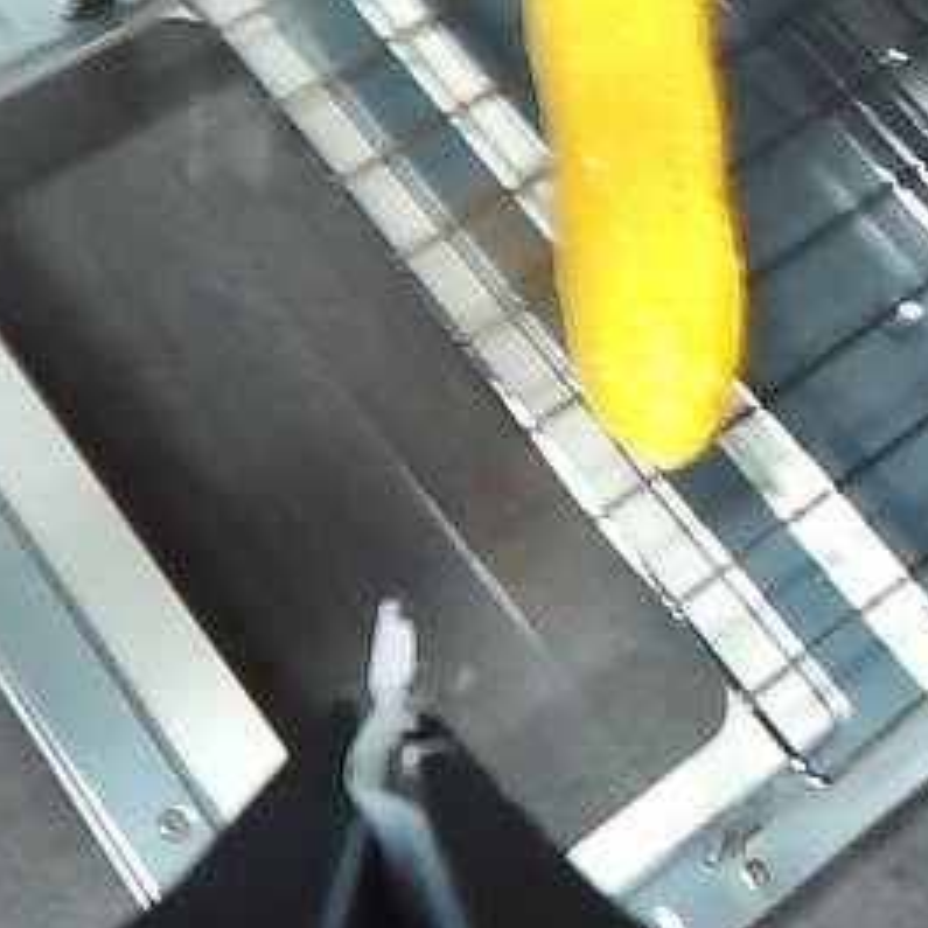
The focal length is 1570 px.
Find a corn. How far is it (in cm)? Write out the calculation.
Location: (635, 138)
Opposite edges: (547, 164), (729, 151)
Apparent size = sqrt((729 - 547)^2 + (164 - 151)^2) = 182 px
Physical size: about 3.5 cm
Distance from the camera = focal length * physical size / apparent size = 1570 * 3.5 / 182 = 30.2 cm
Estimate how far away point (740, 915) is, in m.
0.321
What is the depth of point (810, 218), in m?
0.408
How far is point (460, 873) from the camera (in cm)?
9.6
